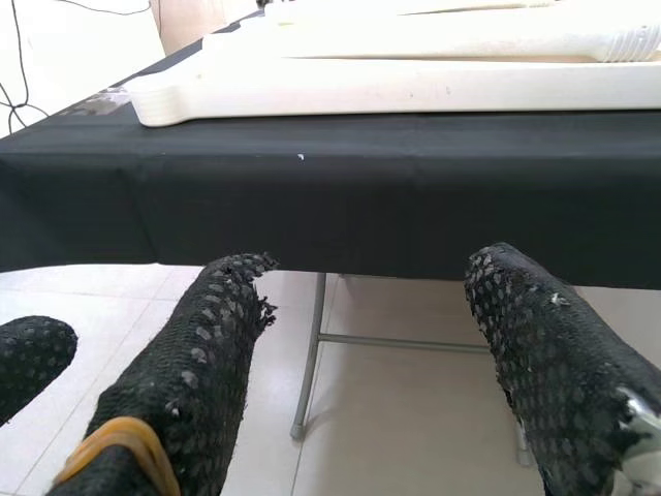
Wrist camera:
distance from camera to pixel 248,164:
12.7 in
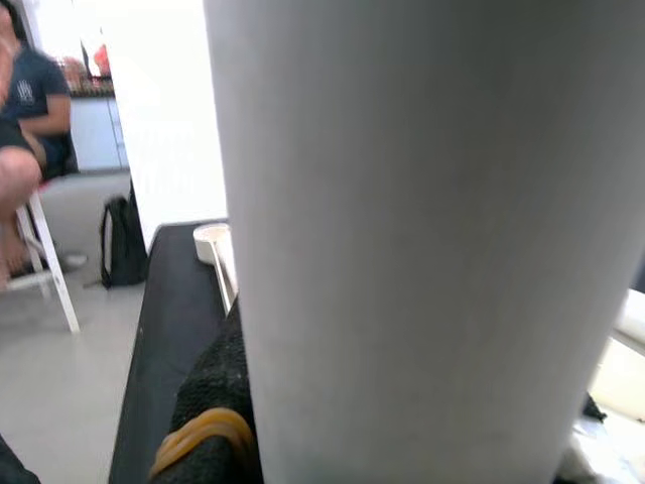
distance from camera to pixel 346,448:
2.4 in
